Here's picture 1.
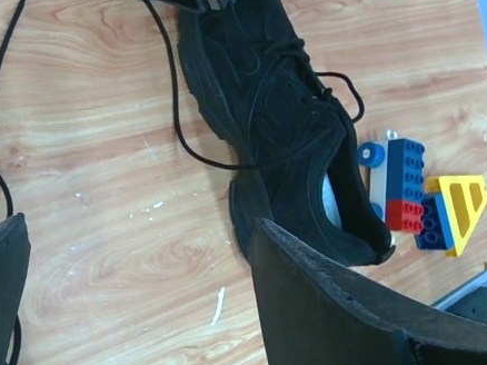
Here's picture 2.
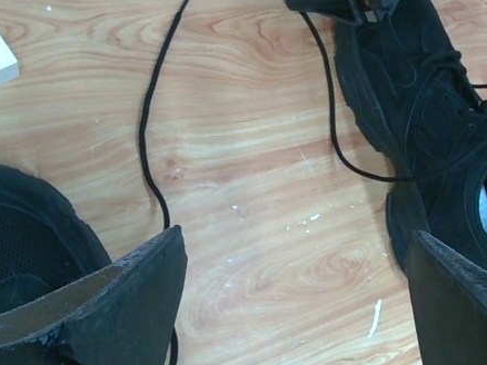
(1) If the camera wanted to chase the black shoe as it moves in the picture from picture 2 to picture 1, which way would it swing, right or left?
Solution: left
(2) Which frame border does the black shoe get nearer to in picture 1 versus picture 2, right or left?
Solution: left
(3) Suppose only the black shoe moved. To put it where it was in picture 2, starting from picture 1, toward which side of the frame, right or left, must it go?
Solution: right
